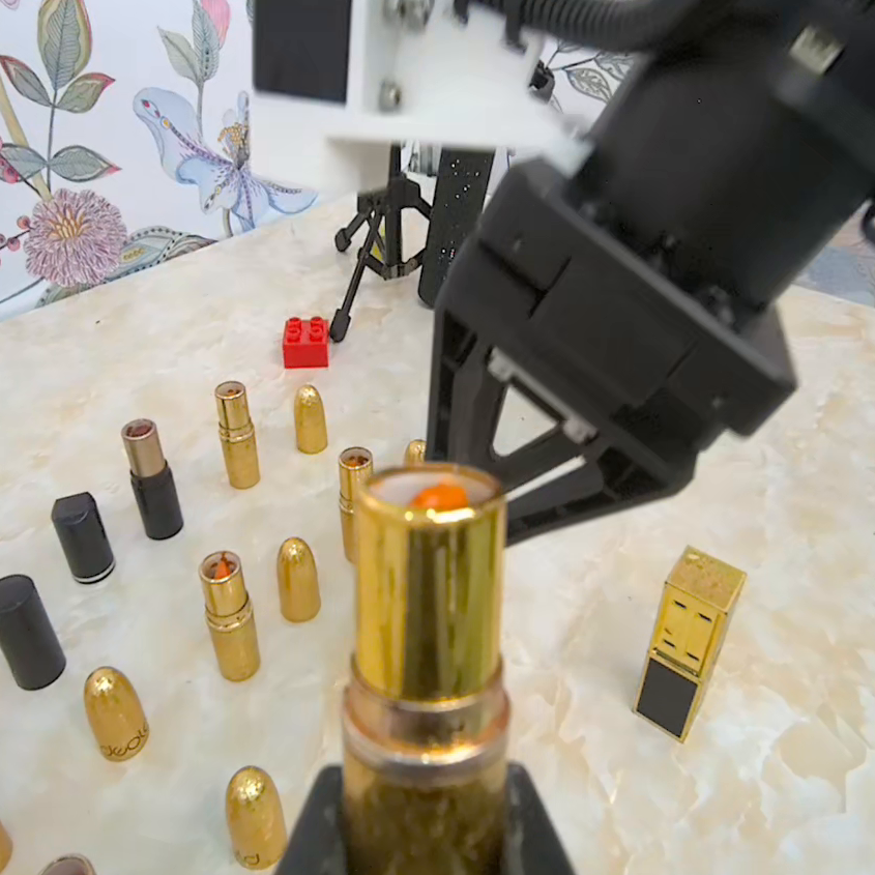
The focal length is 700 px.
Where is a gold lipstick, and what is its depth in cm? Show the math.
Pixel: (425, 694)
Endpoints: (344, 747), (505, 747)
Span in pixels = 505 - 344 = 161 px
True span ≈ 1.7 cm
Distance = focal length * true span / span in pixels = 700 * 1.7 / 161 = 7.4 cm
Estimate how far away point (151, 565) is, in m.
0.36
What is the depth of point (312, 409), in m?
0.42
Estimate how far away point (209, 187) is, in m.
0.71
